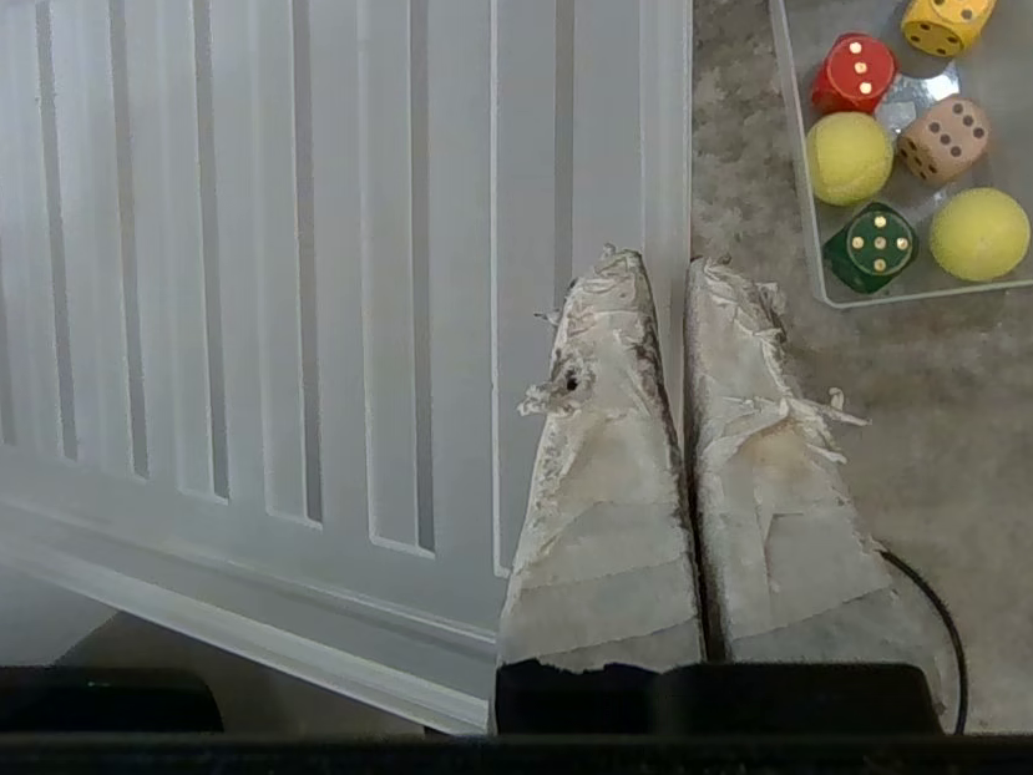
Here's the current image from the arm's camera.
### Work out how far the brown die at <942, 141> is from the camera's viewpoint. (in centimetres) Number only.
56.9

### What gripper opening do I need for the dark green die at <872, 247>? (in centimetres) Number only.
6.3

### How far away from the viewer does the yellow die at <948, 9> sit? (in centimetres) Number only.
57.0

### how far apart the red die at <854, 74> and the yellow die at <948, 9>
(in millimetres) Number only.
82

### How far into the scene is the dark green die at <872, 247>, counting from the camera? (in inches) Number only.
22.3

